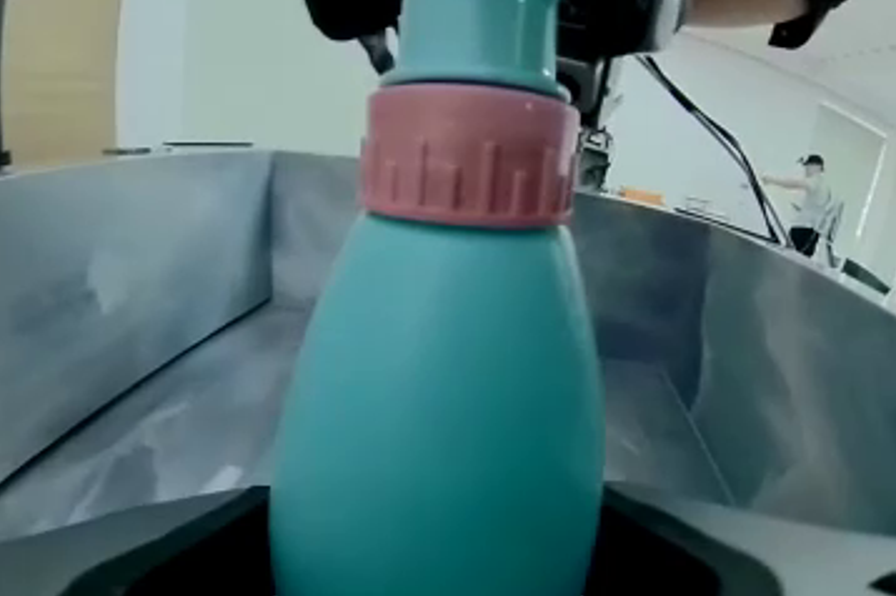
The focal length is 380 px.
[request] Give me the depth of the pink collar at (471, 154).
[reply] Approx. 6.5cm.
